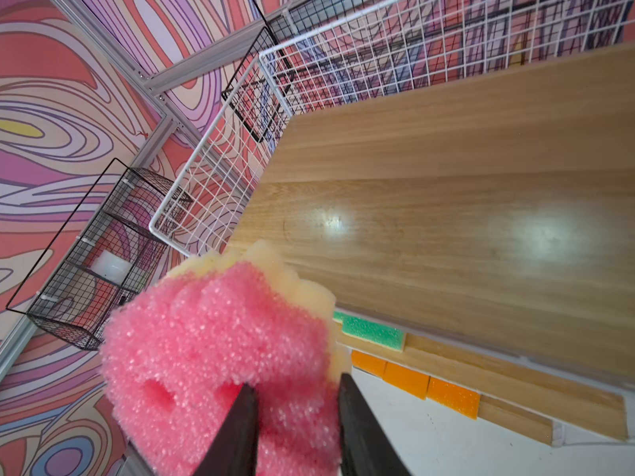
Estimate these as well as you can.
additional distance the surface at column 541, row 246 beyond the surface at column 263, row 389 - 63 mm
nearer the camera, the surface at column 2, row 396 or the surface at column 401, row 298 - The surface at column 401, row 298
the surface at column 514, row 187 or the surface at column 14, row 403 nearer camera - The surface at column 514, row 187
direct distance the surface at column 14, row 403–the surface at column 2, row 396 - 27 mm
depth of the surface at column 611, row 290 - 124 mm
